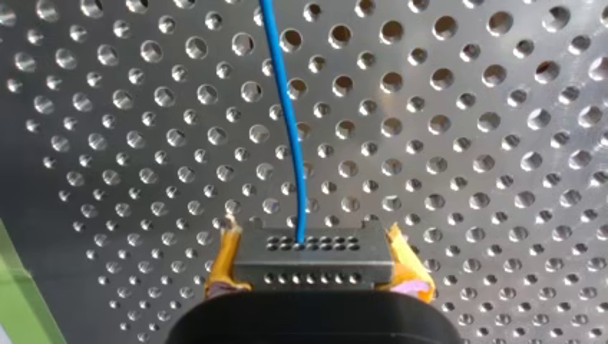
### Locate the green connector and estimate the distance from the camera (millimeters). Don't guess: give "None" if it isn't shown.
None

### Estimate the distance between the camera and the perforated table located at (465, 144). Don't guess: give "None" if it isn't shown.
193 millimetres

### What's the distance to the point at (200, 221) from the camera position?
230 millimetres

